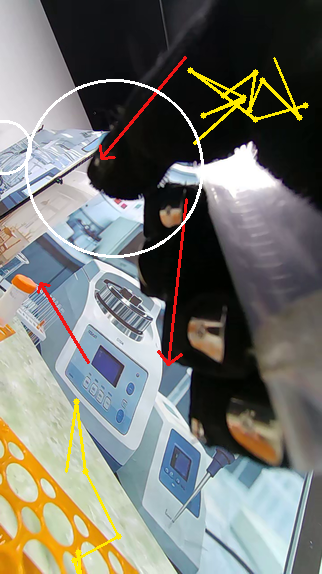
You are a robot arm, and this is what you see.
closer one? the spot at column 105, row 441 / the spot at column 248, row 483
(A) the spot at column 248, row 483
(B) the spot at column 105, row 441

A

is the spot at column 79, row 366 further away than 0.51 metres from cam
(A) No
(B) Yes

B

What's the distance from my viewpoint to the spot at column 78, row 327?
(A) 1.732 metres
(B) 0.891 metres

B

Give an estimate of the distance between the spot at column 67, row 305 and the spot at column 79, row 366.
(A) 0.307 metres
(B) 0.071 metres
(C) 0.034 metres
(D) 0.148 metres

A

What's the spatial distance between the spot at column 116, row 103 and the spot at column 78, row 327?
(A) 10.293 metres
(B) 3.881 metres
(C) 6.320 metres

B

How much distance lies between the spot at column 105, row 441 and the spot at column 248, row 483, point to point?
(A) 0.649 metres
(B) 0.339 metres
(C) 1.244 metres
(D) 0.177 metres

B

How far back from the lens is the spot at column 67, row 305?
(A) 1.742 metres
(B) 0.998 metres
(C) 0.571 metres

B

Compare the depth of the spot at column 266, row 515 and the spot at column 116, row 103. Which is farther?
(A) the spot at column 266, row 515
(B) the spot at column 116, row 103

B

